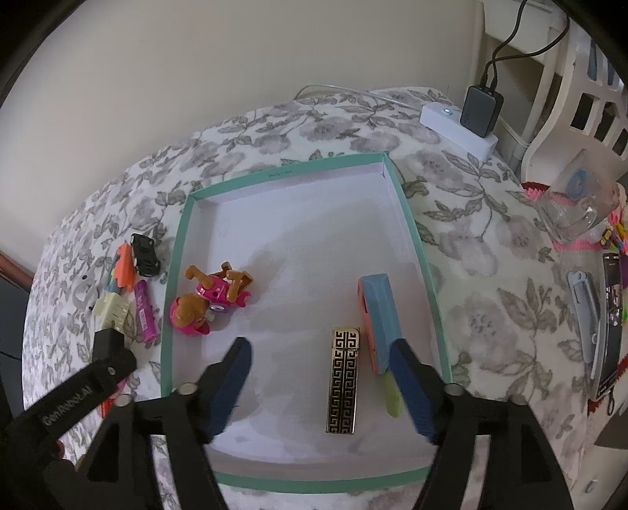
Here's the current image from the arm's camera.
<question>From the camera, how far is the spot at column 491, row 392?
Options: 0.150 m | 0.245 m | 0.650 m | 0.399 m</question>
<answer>0.150 m</answer>
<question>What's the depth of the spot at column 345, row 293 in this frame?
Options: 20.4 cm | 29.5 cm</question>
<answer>20.4 cm</answer>
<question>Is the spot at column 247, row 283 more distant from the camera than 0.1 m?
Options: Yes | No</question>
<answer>Yes</answer>
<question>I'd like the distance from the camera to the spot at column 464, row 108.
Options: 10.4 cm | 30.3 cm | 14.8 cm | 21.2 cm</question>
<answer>21.2 cm</answer>
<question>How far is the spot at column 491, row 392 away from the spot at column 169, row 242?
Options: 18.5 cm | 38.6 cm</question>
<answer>38.6 cm</answer>
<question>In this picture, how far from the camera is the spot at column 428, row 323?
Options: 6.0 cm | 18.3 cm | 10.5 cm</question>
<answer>18.3 cm</answer>
